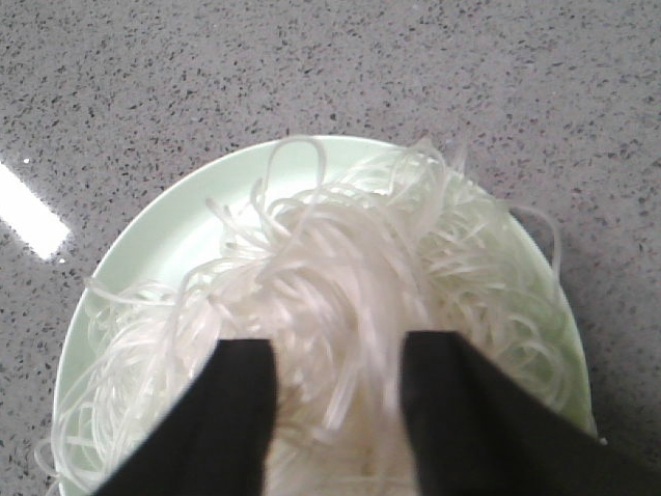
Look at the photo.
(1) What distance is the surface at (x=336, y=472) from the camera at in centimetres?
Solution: About 12.3 centimetres.
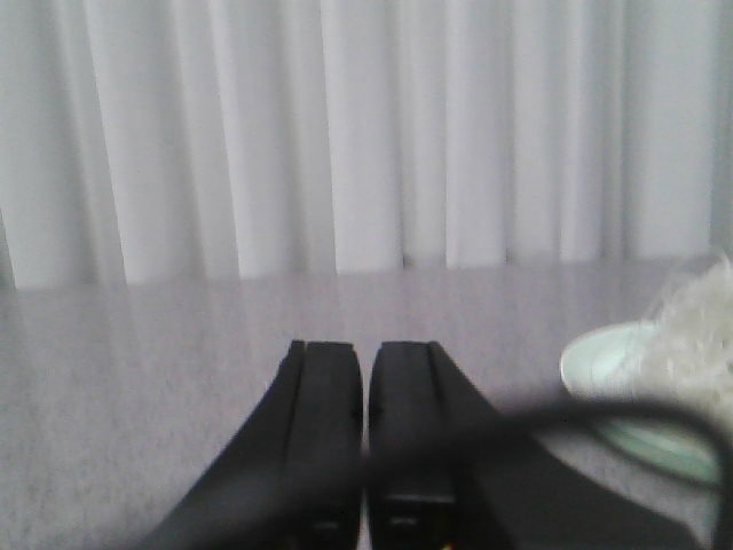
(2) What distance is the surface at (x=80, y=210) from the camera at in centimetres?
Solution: About 77.2 centimetres.
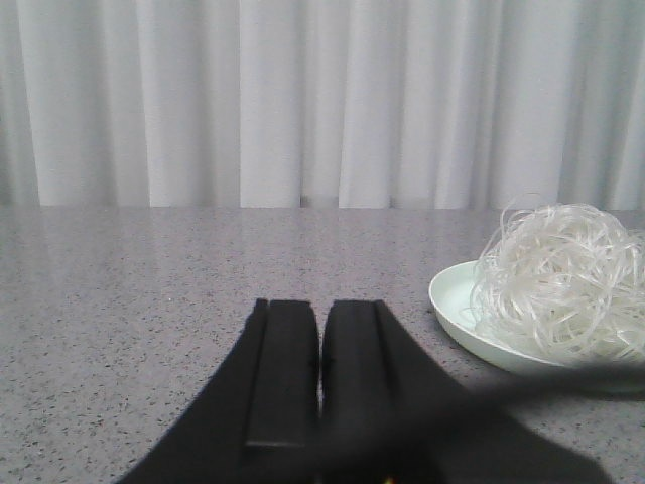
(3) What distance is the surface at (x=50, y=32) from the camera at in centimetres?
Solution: About 67.1 centimetres.
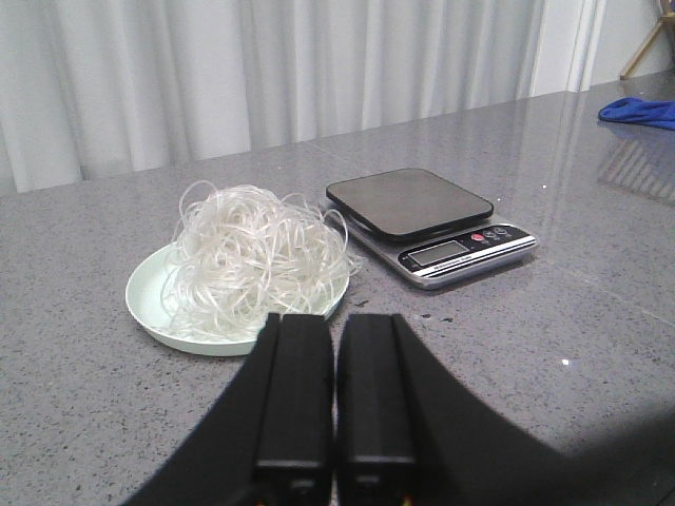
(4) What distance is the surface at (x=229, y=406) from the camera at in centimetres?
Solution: About 7.9 centimetres.
